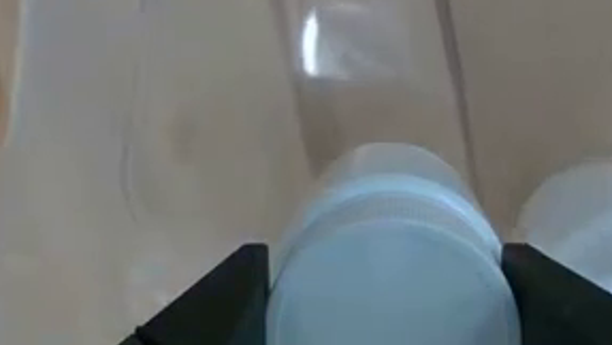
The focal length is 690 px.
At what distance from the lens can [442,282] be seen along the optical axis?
0.100m

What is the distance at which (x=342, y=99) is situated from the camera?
0.199m

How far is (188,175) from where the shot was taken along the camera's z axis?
0.695 ft

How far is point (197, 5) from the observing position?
0.201 meters

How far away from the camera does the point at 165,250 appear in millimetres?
218

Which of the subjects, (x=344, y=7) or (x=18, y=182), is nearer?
(x=344, y=7)

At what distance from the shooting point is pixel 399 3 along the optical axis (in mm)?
191

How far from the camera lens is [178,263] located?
218 mm

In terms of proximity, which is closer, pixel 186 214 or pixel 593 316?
pixel 593 316

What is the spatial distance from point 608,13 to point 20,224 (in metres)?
0.187

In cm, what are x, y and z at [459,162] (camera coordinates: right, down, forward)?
(4.4, -0.3, 19.6)

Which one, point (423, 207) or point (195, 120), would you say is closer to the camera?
point (423, 207)

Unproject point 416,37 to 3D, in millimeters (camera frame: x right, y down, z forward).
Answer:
(31, -38, 192)

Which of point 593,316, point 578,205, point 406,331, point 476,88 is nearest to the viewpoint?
point 593,316

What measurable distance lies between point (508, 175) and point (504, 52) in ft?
0.113

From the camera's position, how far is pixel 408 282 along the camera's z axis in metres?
0.100

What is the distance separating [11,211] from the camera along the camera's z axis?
0.741 feet

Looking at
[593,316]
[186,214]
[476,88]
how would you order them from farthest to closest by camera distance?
[186,214] → [476,88] → [593,316]

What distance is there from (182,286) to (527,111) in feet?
0.382

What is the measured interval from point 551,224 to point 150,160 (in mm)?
117

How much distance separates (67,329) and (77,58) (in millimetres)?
88

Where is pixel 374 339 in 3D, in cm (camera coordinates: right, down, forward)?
(1.0, 2.4, 10.2)

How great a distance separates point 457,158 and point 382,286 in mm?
102
